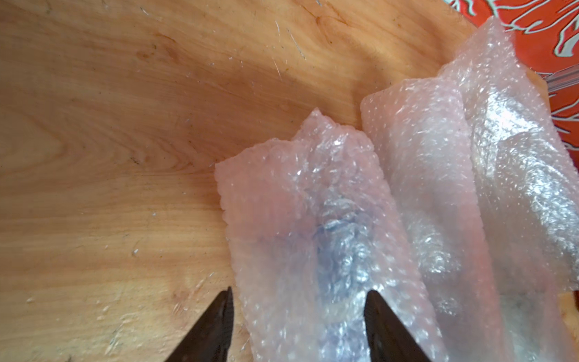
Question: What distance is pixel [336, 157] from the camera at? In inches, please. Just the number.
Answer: 5.5

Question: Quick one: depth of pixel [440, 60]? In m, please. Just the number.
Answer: 0.350

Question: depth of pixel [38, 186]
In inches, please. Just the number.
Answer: 5.7

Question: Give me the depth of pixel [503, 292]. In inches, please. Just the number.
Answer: 8.6

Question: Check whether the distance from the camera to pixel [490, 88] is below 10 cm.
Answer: No.

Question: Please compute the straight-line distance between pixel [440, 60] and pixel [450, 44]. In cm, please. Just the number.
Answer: 5.2

